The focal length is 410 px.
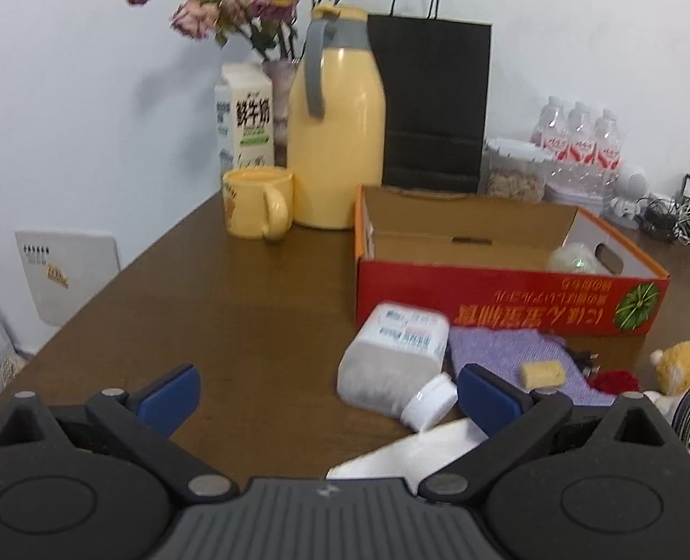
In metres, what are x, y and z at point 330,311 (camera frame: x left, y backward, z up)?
(0.013, -0.383, -0.029)

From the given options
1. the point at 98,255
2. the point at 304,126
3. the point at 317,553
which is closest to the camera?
the point at 317,553

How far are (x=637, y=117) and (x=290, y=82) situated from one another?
2.370 ft

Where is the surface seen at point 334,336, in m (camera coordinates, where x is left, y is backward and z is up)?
(0.009, -0.350, -0.049)

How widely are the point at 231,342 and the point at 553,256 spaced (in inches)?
13.92

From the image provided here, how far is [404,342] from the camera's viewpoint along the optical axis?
27.2cm

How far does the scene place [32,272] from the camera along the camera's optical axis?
99.6 cm

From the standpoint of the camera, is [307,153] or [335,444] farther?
[307,153]

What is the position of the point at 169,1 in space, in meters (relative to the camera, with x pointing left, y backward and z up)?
(0.364, -0.642, 0.584)

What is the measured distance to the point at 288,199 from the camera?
1.763 feet

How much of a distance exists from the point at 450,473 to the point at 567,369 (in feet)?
0.847

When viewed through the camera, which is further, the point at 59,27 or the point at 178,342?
the point at 59,27

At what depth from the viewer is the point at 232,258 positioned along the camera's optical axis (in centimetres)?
47.5

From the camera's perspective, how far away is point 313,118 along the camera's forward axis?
1.635 feet

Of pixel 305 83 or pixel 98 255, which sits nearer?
pixel 305 83

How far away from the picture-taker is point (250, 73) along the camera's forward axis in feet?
1.887

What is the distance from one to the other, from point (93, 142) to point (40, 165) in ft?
0.726

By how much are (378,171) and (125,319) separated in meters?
0.392

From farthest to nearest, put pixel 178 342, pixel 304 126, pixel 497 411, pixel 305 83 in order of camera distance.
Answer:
pixel 304 126, pixel 305 83, pixel 178 342, pixel 497 411

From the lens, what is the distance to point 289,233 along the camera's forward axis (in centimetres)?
54.8

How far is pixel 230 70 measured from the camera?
560 mm

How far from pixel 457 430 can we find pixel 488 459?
0.625 feet

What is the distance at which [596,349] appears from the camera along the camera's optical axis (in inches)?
13.23
